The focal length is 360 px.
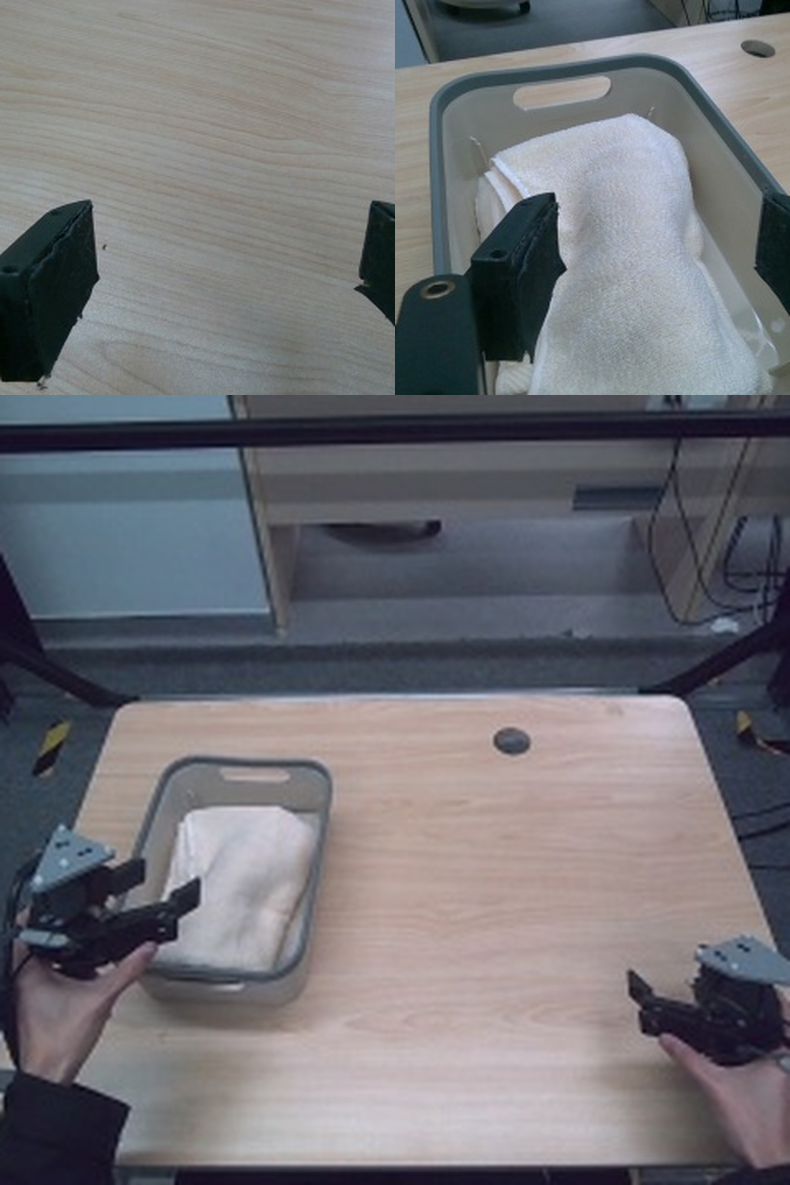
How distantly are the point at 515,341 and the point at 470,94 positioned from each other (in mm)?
247

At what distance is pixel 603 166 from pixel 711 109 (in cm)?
9.6

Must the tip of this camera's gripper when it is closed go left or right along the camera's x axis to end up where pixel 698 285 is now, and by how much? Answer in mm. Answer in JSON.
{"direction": "right", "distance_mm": 32}

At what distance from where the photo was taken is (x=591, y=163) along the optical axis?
245mm

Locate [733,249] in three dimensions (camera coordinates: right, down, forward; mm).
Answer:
(108, 40, 264)

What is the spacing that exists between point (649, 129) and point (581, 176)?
0.06m

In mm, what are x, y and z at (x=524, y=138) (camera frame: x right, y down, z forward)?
(-59, -51, 321)

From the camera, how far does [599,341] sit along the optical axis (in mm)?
157

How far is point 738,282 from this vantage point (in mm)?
264

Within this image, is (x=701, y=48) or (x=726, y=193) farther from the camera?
(x=701, y=48)

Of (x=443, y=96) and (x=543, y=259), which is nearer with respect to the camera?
(x=543, y=259)

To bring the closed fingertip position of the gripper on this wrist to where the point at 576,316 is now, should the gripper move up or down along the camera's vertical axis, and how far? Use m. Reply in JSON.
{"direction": "down", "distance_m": 0.049}

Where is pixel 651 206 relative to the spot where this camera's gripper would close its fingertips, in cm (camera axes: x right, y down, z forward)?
(1.3, -0.3, 8.3)

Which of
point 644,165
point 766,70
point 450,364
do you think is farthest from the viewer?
point 766,70

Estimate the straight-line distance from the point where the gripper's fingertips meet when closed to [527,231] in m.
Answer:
0.05

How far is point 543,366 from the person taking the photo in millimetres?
163

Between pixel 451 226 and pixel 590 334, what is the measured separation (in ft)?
0.33

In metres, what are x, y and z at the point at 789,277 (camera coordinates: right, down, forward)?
(0.049, 0.020, 0.084)

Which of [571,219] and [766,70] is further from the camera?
[766,70]

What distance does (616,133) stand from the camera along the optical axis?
9.89 inches

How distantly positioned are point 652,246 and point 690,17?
164.5cm

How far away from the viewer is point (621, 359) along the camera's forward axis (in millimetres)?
149

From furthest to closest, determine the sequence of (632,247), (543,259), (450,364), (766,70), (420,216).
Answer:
1. (766,70)
2. (420,216)
3. (632,247)
4. (543,259)
5. (450,364)

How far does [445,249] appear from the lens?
18.1 cm

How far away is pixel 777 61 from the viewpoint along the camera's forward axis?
47.2 cm

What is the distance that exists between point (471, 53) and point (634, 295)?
1.55 metres

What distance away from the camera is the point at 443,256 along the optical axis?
17.7 cm
